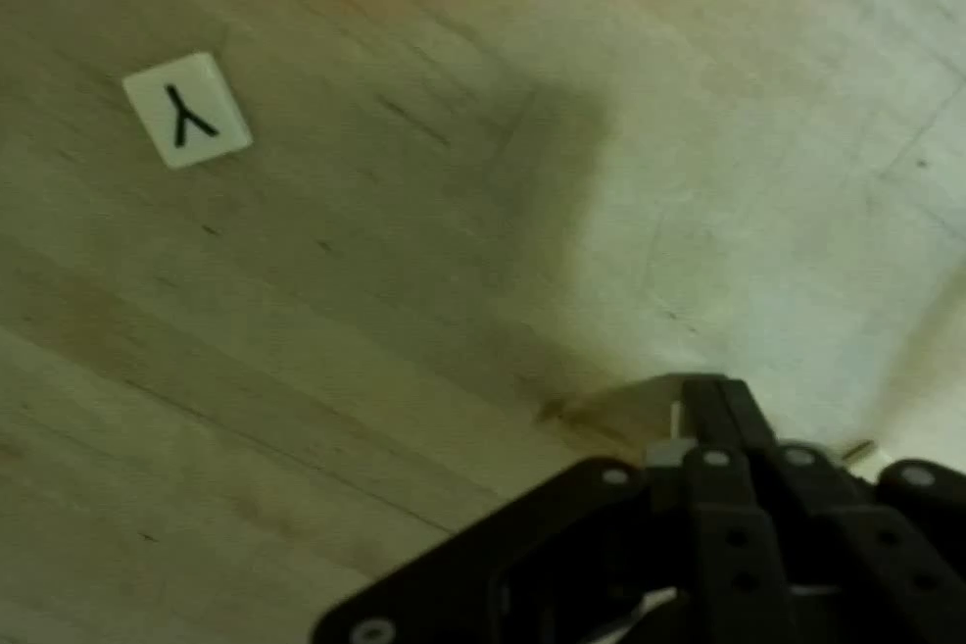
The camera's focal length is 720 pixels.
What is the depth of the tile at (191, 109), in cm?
14.9
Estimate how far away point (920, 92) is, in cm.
14.1
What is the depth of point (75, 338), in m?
0.17
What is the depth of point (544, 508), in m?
0.11
